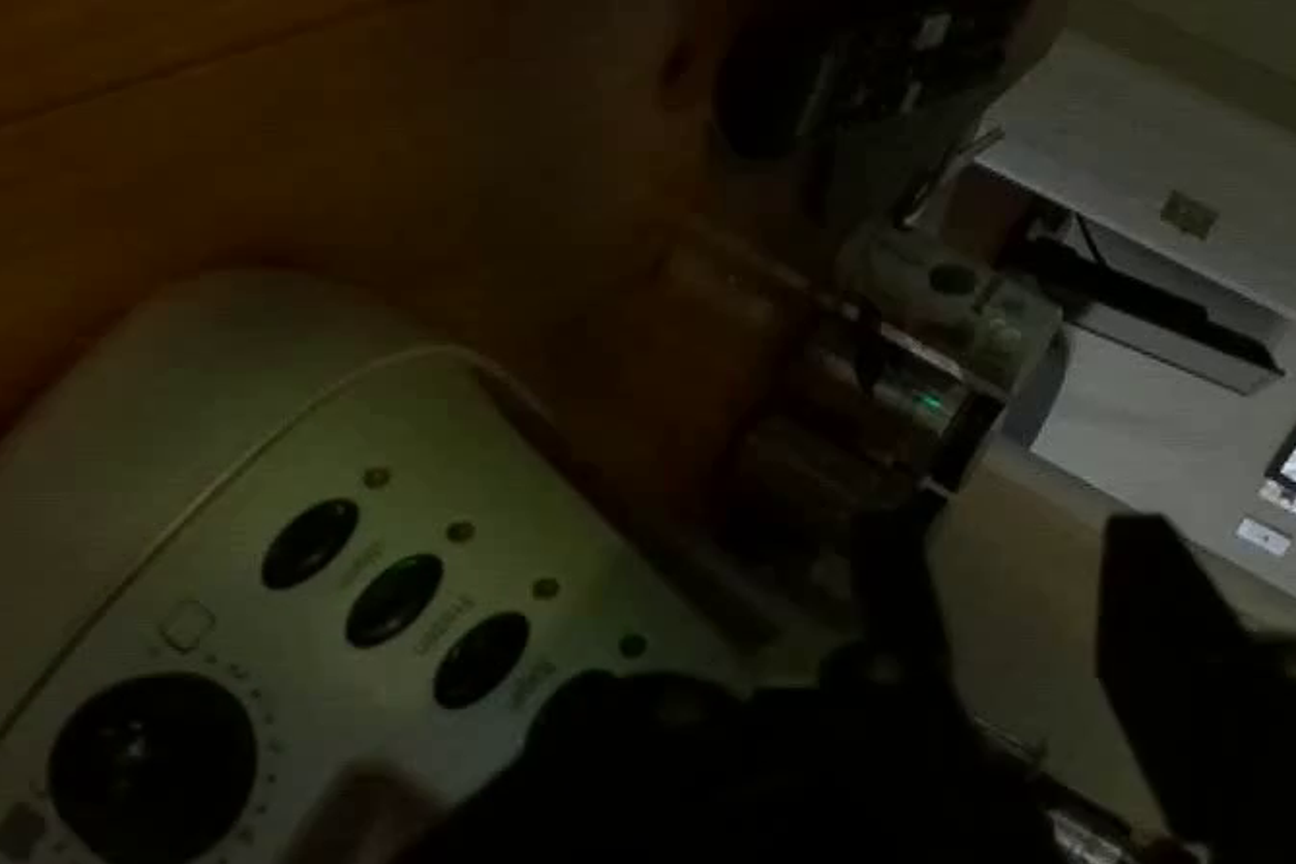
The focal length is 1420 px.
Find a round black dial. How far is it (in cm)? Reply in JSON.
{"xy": [152, 771], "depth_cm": 18.9}
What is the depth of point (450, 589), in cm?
20.7
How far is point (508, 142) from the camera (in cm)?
31.8
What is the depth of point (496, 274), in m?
0.344
